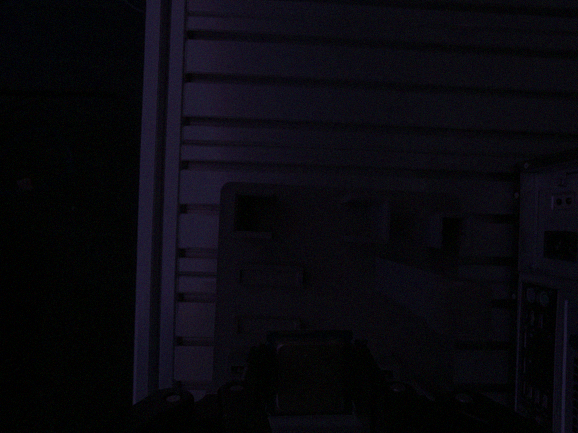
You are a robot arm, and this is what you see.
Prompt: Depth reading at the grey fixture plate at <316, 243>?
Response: 0.318 m

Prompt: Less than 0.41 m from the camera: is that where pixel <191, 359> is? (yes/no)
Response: Yes

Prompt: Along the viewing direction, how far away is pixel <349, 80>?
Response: 0.328 m

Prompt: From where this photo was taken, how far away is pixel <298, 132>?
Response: 0.326 m

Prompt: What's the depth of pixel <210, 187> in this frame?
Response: 0.322 m

